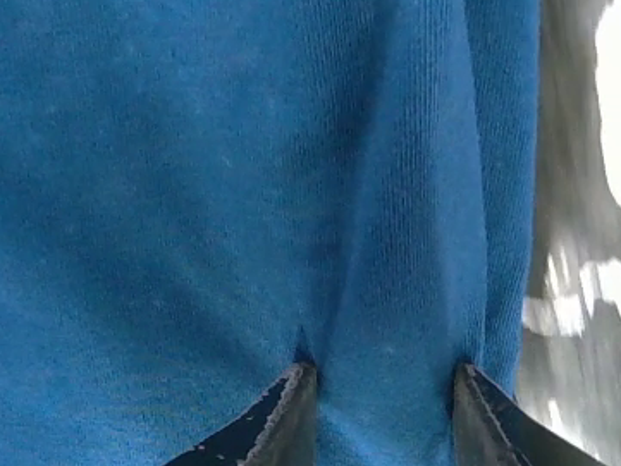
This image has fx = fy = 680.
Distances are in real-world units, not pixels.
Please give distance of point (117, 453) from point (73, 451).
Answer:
~11mm
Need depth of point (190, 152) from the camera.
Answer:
Looks like 132mm.
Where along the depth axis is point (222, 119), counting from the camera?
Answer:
Somewhere near 128mm.
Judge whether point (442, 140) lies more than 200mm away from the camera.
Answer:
No.
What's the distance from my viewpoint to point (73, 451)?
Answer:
159mm from the camera.
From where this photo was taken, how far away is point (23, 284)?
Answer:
Looks like 146mm.
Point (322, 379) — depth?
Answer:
Roughly 142mm.
